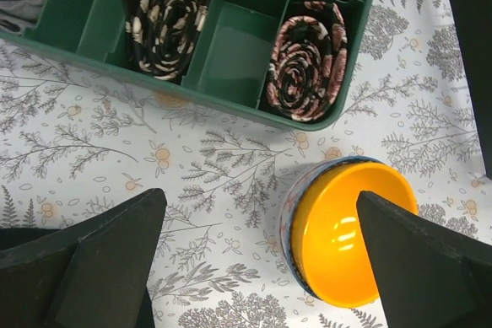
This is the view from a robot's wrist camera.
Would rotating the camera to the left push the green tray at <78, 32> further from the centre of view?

no

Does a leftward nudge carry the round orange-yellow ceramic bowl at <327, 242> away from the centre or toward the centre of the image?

toward the centre

